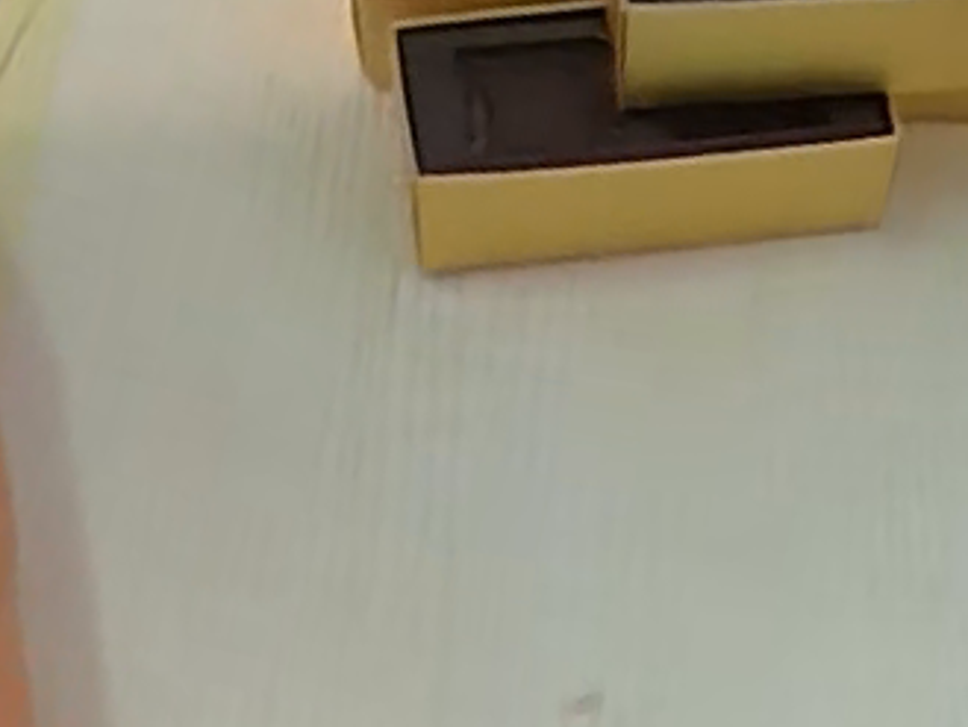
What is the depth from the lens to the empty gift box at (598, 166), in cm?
39.6
